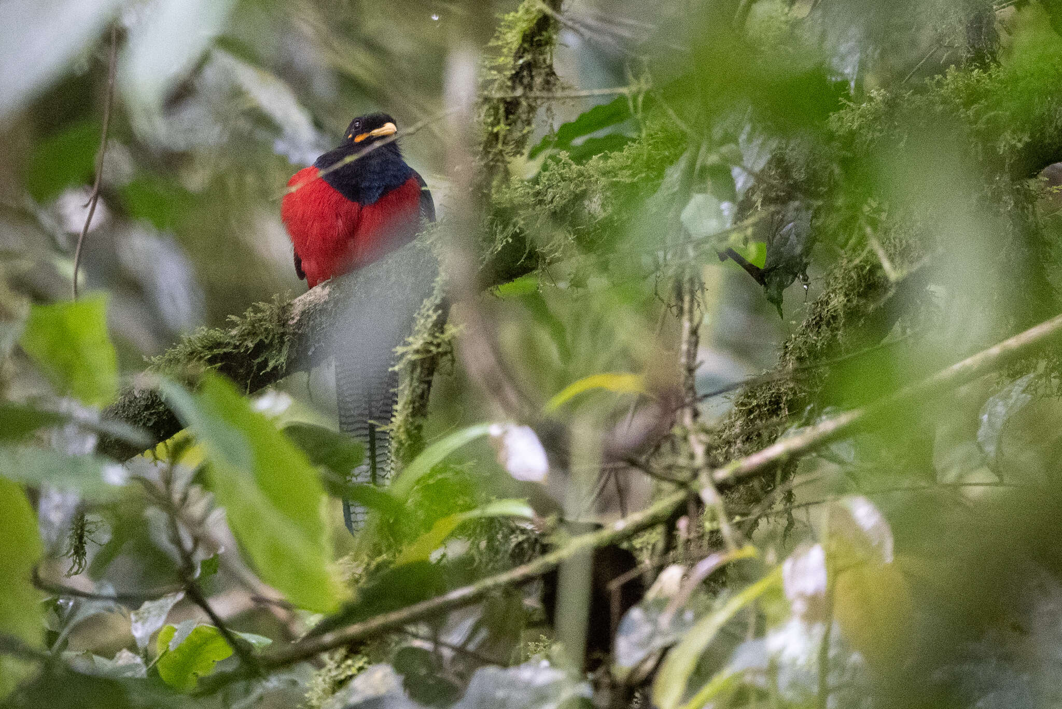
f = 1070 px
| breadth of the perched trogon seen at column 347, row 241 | 108 mm |
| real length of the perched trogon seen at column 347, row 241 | 297 mm |
